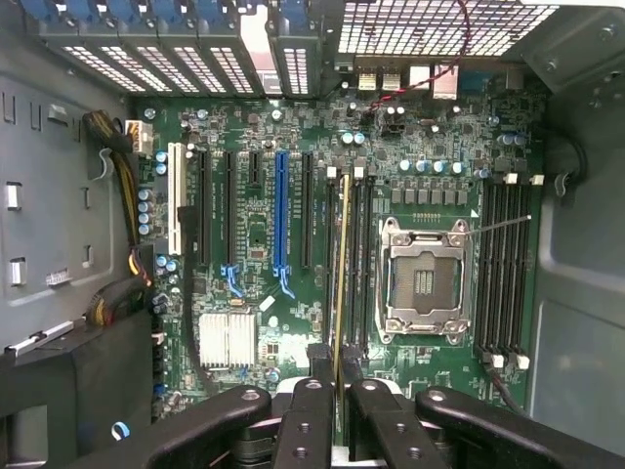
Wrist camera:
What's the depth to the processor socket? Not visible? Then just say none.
~310mm.
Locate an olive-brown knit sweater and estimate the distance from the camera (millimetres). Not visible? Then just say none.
none
